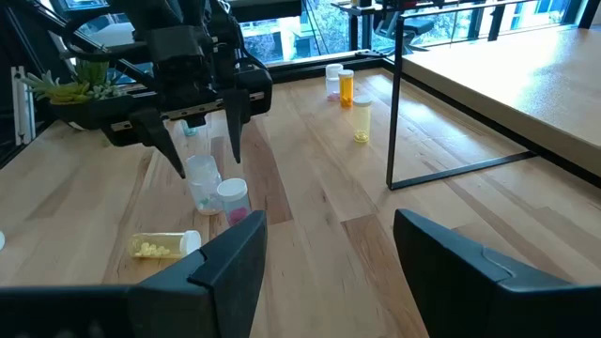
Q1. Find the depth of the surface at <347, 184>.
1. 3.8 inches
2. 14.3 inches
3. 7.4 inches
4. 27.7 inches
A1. 2

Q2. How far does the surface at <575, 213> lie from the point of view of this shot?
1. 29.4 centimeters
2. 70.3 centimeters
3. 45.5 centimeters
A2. 1

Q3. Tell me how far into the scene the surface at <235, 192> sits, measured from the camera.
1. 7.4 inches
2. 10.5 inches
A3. 2

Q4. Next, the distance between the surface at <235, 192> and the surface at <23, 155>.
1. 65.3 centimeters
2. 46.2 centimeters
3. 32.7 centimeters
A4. 2

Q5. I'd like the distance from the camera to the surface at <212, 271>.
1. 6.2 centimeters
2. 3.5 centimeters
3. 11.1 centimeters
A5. 1

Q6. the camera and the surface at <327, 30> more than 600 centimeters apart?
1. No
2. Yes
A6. 1

